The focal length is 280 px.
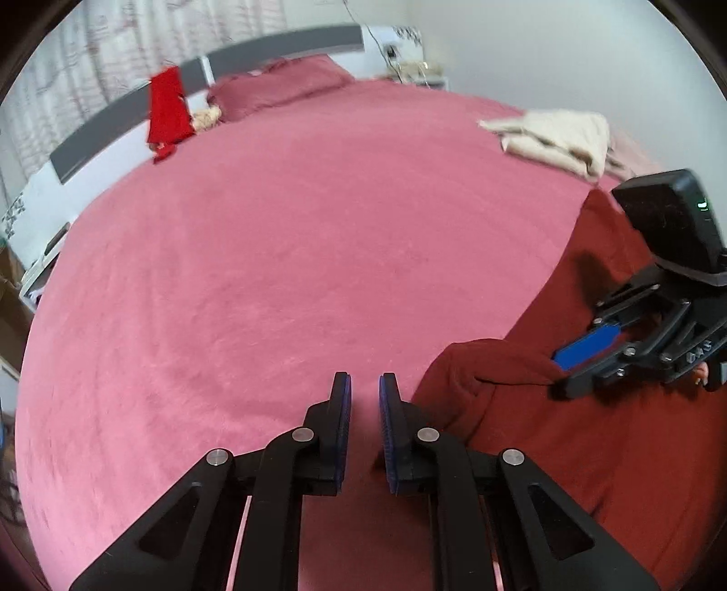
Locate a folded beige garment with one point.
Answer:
(559, 142)

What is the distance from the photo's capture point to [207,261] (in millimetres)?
296

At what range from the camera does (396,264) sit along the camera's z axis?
0.26 metres

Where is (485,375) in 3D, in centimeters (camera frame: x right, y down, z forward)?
(8.0, 4.7, 16.6)

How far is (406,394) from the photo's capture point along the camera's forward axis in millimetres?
179

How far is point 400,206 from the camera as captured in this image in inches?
12.35

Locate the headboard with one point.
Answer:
(100, 132)

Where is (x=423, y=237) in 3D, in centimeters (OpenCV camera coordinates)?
(6.1, -6.8, 27.6)

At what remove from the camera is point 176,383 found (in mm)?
200

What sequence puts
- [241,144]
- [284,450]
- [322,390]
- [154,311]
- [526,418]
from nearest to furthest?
[284,450] → [526,418] → [322,390] → [154,311] → [241,144]

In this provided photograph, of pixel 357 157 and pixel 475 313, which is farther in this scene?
pixel 357 157

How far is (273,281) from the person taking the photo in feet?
0.85

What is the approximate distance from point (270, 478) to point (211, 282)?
0.27 meters

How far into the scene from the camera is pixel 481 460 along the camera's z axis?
6.8 centimetres

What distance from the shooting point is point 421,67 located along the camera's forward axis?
134.9 cm

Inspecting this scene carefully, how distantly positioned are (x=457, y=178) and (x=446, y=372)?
0.30m

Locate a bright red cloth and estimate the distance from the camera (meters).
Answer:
(167, 113), 0.787 meters

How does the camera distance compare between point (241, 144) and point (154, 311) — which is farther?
point (241, 144)

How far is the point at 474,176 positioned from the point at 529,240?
0.493 feet

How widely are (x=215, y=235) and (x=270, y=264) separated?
0.13 metres
